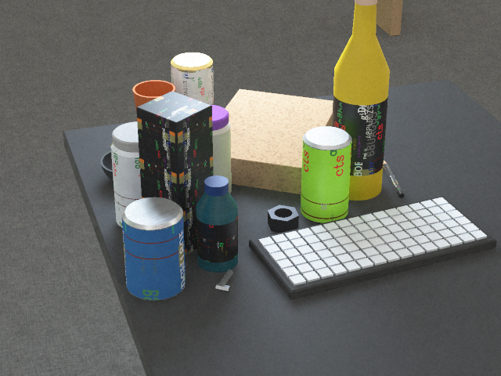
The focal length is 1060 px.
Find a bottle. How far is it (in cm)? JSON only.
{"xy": [362, 102], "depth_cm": 143.9}
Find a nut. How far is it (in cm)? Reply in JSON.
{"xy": [282, 218], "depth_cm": 143.2}
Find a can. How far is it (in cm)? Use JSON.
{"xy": [154, 248], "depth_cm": 125.9}
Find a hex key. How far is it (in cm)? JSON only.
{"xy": [224, 281], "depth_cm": 132.6}
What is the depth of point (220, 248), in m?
1.339
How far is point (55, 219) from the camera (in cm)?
297.7
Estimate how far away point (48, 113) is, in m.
3.579
